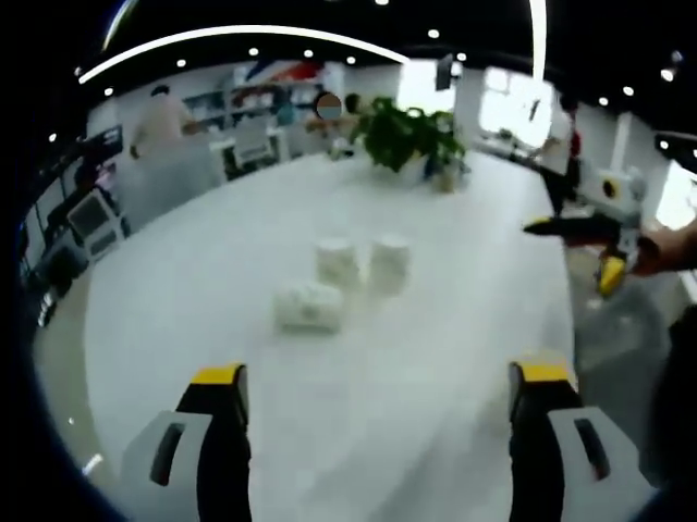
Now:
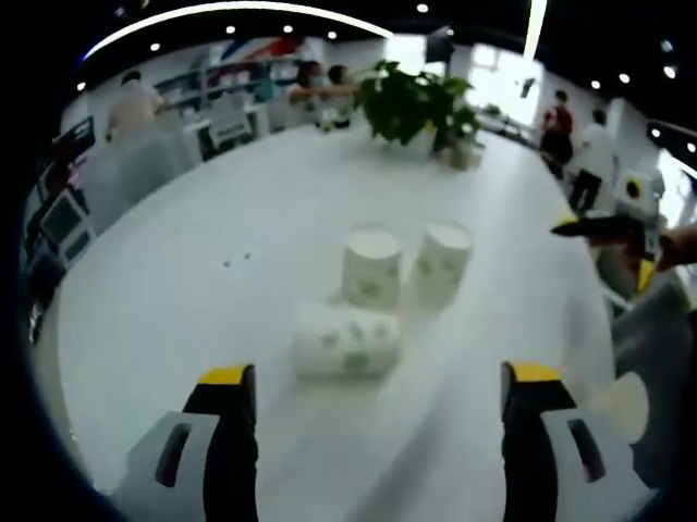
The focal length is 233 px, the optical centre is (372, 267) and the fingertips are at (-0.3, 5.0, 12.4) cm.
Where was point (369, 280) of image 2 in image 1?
[331, 266]
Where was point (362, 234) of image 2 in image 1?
[336, 238]
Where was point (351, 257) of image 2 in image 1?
[320, 250]
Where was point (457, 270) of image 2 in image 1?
[399, 264]
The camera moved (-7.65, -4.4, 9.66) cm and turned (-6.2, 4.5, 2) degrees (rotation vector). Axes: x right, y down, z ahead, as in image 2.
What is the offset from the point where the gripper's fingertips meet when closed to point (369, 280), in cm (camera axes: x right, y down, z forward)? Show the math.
Same point in image 1: (331, 266)
Lens distortion: small
With the camera's turn undone = (331, 266) rotated by (6.2, -4.5, -2) degrees = (311, 242)
Disparity in x = 311 − 369 = -58 px
Pixels from centre = 311 − 372 = -61 px
Depth = (focal length × move right − pixels from centre × move ahead) ÷ disparity = (233 × (-7.65) − (-61) × 9.66) ÷ (-58) = (-1782.45 − (-589.26)) ÷ (-58) = -1193.19 ÷ (-58) = 20.6 cm
Right of the camera = (x − centre x) × depth ÷ focal length = (369 − 372) × 20.6 ÷ 233 = -0.3 cm
Down from the camera = (y − centre y) × depth ÷ focal length = (280 − 267) × 20.6 ÷ 233 = 1.1 cm
From the fingertips = (right, down, depth) − fingertips = (-0.3, 1.1, 20.6) − (-0.3, 5.0, 12.4) = (0.0, -3.9, 8.2) cm
Would closing now pinch that exact spot? no
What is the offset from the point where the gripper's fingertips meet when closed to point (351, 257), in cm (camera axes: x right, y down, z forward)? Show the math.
Same point in image 1: (320, 250)
Lens distortion: small
With the camera's turn undone = (320, 250) rotated by (6.2, -4.5, -2) degrees = (298, 226)
Disparity in x = 298 − 351 = -53 px
Pixels from centre = 298 − 372 = -74 px
Depth = (focal length × move right − pixels from centre × move ahead) ÷ disparity = (233 × (-7.65) − (-74) × 9.66) ÷ (-53) = (-1782.45 − (-714.84)) ÷ (-53) = -1067.61 ÷ (-53) = 20.1 cm
Right of the camera = (x − centre x) × depth ÷ focal length = (351 − 372) × 20.1 ÷ 233 = -1.8 cm
Down from the camera = (y − centre y) × depth ÷ focal length = (257 − 267) × 20.1 ÷ 233 = -0.9 cm
From the fingertips = (right, down, depth) − fingertips = (-1.8, -0.9, 20.1) − (-0.3, 5.0, 12.4) = (-1.5, -5.9, 7.7) cm
Would closing now pinch that exact spot? no
